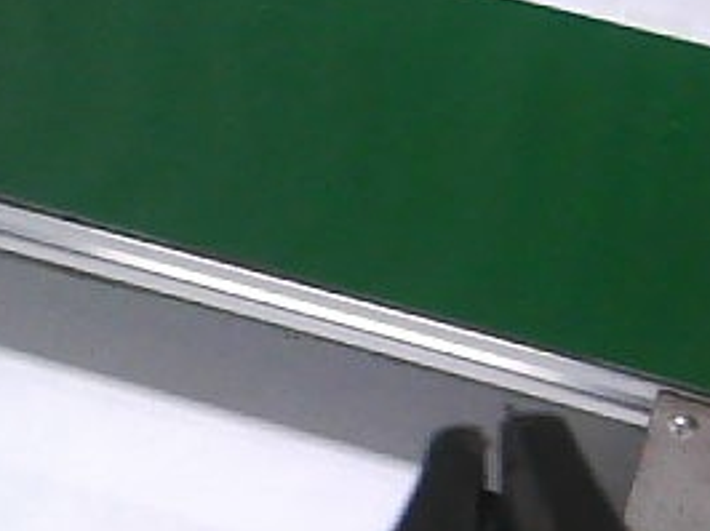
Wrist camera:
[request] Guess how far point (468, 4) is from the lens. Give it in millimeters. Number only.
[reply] 453
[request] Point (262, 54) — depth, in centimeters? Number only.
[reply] 43.2
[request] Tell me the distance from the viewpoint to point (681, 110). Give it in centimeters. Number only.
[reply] 41.9
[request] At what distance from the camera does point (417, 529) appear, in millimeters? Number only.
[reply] 95
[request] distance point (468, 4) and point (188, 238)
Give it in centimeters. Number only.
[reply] 14.2
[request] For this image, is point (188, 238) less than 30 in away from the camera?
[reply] yes
